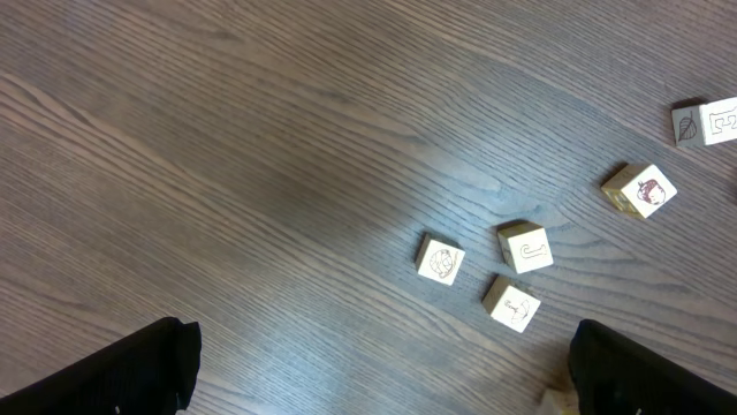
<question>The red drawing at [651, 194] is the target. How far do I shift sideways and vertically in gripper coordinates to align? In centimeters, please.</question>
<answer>21 right, then 4 down</answer>
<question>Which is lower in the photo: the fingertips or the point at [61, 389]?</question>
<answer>The point at [61, 389]</answer>
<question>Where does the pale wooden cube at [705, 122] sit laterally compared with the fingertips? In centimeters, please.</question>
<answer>25 right</answer>
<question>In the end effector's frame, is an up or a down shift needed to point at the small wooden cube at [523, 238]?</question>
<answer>down</answer>
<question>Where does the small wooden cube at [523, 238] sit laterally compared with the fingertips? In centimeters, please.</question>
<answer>12 right</answer>
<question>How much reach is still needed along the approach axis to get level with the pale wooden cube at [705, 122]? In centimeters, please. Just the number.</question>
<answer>20</answer>
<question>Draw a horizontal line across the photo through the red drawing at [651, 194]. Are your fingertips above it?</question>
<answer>No</answer>
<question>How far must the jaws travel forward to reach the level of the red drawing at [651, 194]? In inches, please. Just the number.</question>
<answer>7</answer>
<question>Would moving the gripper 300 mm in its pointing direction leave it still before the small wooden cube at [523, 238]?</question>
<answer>No</answer>
